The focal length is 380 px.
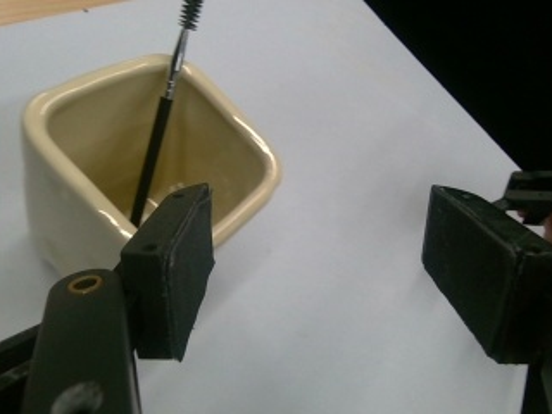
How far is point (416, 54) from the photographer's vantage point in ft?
2.090

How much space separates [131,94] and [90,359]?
0.139m

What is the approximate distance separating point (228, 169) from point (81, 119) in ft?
0.231

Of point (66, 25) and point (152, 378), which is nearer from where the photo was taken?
point (152, 378)

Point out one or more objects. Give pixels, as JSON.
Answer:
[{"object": "cup", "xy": [88, 163]}]

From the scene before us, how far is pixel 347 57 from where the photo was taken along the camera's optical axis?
45.2 centimetres

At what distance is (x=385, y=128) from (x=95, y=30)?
0.984ft

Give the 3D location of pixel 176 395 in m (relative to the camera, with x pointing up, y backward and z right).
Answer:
(-0.104, -0.206, -0.055)

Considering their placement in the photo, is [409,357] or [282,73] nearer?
[409,357]

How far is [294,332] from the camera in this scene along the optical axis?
10.13 inches

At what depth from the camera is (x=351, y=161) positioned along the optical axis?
0.369 meters

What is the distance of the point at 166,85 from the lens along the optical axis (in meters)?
0.171

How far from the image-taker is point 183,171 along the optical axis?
0.223m

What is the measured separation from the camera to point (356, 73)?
1.464 ft

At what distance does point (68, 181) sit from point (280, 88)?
0.277m

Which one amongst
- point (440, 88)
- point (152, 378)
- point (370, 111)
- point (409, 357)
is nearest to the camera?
point (152, 378)

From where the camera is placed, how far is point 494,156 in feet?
1.700

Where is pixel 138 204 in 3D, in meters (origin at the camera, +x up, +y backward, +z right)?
(0.001, -0.191, -0.069)
